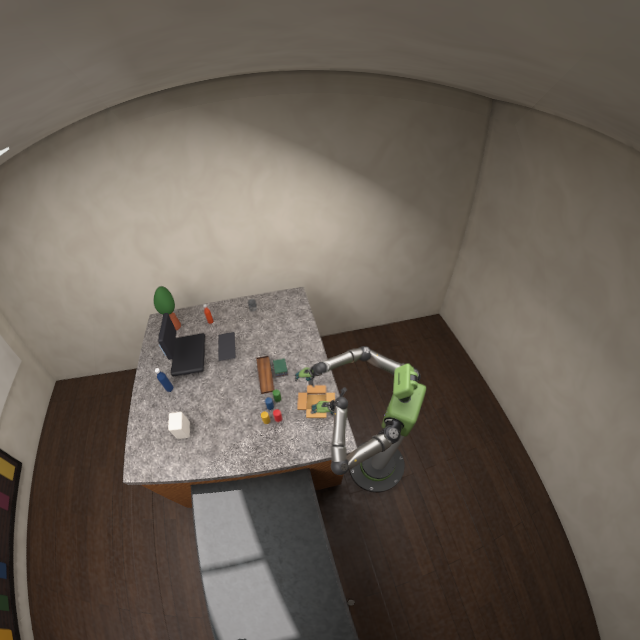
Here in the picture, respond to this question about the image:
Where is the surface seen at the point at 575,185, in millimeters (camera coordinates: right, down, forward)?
(2033, -1070, 1476)

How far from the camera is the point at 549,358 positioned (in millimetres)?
2120

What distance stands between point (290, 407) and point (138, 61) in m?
1.99

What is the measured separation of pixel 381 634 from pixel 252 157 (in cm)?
412.1

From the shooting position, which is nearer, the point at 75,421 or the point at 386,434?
the point at 386,434

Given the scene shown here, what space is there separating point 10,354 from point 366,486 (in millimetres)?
4476

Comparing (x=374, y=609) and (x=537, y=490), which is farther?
(x=537, y=490)

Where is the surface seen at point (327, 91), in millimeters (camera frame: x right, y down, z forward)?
(59, -1808, 1786)

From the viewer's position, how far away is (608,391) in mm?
1444

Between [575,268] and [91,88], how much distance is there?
3.23 m

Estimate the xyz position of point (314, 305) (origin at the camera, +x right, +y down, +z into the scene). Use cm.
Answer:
(-6.4, -16.8, 334.6)

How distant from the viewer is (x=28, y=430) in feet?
7.17

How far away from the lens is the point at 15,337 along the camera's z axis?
2295mm

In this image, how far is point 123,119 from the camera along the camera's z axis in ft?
4.88

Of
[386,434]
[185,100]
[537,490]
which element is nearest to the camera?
[386,434]

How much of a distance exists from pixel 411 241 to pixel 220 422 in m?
2.62

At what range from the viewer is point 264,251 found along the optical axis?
2702mm

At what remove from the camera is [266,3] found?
1.028 feet

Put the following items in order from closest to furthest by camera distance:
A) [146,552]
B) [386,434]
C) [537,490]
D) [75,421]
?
1. [386,434]
2. [146,552]
3. [537,490]
4. [75,421]

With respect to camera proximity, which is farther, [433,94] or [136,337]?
[136,337]

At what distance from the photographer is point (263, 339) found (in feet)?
7.60

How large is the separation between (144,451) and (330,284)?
96.34 inches

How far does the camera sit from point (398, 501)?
2240 mm
